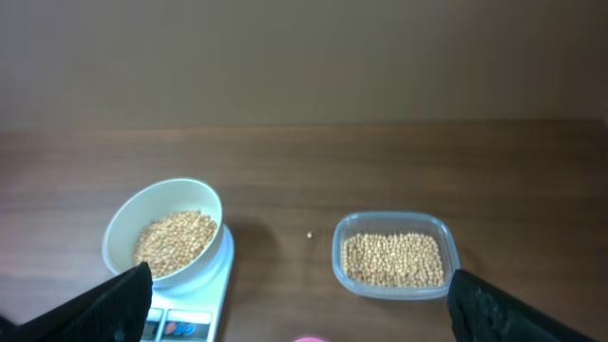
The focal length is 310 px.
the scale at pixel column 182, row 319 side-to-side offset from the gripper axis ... 16.5 cm left
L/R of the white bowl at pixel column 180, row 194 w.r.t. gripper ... Left
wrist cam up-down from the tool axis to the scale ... 29.2 cm down
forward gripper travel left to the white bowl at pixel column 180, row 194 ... 36.6 cm
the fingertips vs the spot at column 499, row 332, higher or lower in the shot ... Higher
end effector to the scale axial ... 22.6 cm
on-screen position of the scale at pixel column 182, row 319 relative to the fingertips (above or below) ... Below
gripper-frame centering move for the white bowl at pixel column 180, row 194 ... 19.7 cm left, 17.2 cm down
